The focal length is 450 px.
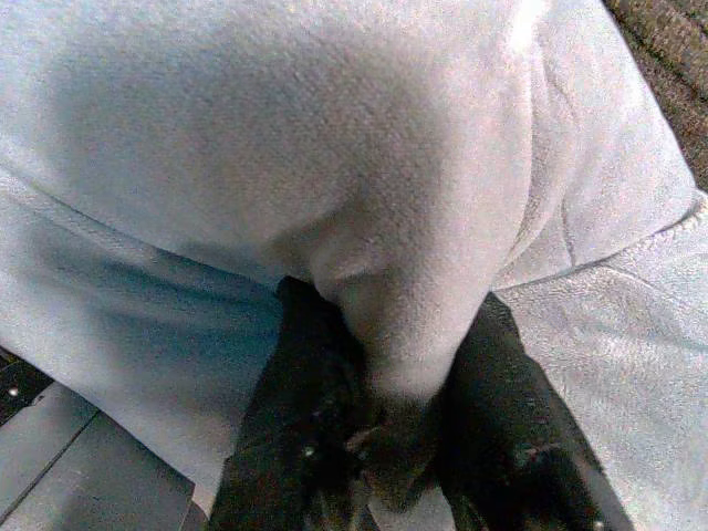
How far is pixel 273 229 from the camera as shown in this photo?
0.062 metres

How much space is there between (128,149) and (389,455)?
5.7cm

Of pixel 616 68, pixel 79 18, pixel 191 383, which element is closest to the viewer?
pixel 79 18

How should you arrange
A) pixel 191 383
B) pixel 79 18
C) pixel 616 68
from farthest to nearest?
pixel 191 383 → pixel 616 68 → pixel 79 18

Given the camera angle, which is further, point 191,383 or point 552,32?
point 191,383

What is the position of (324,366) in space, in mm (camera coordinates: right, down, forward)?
(-4, 13, 57)

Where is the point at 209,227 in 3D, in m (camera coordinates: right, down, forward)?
(-0.022, -0.005, 0.068)

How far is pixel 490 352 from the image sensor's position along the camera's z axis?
0.200ft

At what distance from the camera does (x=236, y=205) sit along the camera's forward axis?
60 mm

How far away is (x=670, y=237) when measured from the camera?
0.094 metres

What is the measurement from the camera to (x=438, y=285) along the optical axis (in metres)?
0.058

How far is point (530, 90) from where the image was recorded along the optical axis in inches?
2.47

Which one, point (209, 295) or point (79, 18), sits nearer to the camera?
point (79, 18)

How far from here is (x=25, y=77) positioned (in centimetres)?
5.9

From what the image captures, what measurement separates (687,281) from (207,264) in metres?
0.100

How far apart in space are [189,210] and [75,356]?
0.187 ft

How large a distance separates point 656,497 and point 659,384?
23 mm

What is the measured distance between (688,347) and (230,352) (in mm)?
97

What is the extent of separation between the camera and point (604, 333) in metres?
0.096

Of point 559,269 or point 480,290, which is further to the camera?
point 559,269

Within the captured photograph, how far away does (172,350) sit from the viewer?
9.6 cm

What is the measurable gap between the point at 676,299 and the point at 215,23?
0.335 ft

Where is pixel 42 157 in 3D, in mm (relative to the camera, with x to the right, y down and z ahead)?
(-48, -17, 70)
